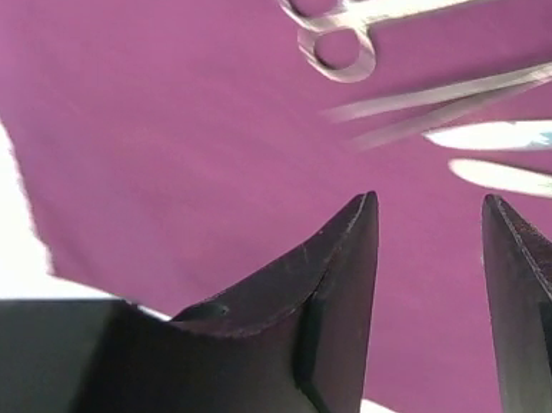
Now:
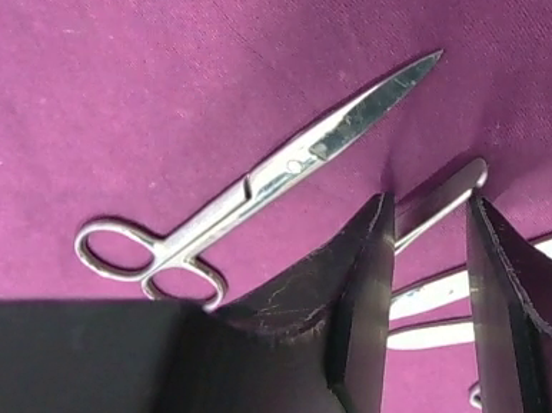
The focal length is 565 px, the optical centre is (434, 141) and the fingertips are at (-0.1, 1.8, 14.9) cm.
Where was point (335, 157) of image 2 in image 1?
out of view
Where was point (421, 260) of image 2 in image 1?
[539, 100]
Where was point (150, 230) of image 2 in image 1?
out of view
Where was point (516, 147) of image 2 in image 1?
out of view
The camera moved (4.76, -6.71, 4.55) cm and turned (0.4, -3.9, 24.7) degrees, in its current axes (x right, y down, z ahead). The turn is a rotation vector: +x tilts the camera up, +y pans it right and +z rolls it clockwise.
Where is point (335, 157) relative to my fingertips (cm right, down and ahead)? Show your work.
Match in image 1: out of view, so can't triangulate
Depth ≈ 14.2 cm
Right of the camera = (x − centre x) × depth / focal length = (335 − 434) × 14.2 / 565 = -2.5 cm
Down from the camera = (y − centre y) × depth / focal length = (157 − 141) × 14.2 / 565 = 0.4 cm
From the fingertips = (right, down, depth) − fingertips = (-2.5, 0.4, 14.2) − (-0.1, 1.8, 14.9) = (-2.4, -1.4, -0.7) cm
Would closing now pinch that exact spot? maybe
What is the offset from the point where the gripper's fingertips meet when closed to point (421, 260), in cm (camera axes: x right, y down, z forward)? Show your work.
Match in image 1: (539, 100)
Lens distortion: small
Without the rotation = (539, 100) rotated by (-0.4, 3.9, -24.7) degrees = (552, 54)
Shift in y = 54 − 260 = -206 px
Pixels from centre = 54 − 141 = -87 px
Depth = (focal length × move down − pixels from centre × move ahead) / shift = (565 × (-6.71) − (-87) × 4.55) / (-206) = (-3791.15 − (-395.85)) / (-206) = -3395.3 / (-206) = 16.5 cm
Right of the camera = (x − centre x) × depth / focal length = (421 − 434) × 16.5 / 565 = -0.4 cm
Down from the camera = (y − centre y) × depth / focal length = (260 − 141) × 16.5 / 565 = 3.5 cm
From the fingertips = (right, down, depth) − fingertips = (-0.4, 3.5, 16.5) − (-0.1, 1.8, 14.9) = (-0.3, 1.7, 1.6) cm
Would closing now pinch that exact spot? no
